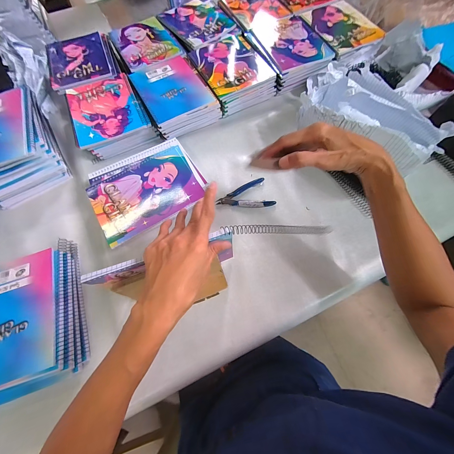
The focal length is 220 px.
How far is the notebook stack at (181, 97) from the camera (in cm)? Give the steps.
Endpoints: (158, 64), (196, 129)
True size ≈ 19.2 cm
Size in the image = √((196 - 158)² + (129 - 64)²) = 75 px
Depth = focal length × true size / size in the image = 220 × 19.2 / 75 = 56.3 cm
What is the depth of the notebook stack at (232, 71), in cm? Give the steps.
Endpoints: (217, 40), (254, 105)
True size ≈ 19.9 cm
Size in the image = √((254 - 217)² + (105 - 40)²) = 75 px
Depth = focal length × true size / size in the image = 220 × 19.9 / 75 = 58.4 cm
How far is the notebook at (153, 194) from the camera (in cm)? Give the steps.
Endpoints: (95, 213), (194, 163)
True size ≈ 21.9 cm
Size in the image = √((194 - 95)² + (213 - 163)²) = 111 px
Depth = focal length × true size / size in the image = 220 × 21.9 / 111 = 43.4 cm
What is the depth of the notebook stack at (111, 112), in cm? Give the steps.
Endpoints: (74, 133), (145, 111)
True size ≈ 18.4 cm
Size in the image = √((145 - 74)² + (133 - 111)²) = 74 px
Depth = focal length × true size / size in the image = 220 × 18.4 / 74 = 54.7 cm
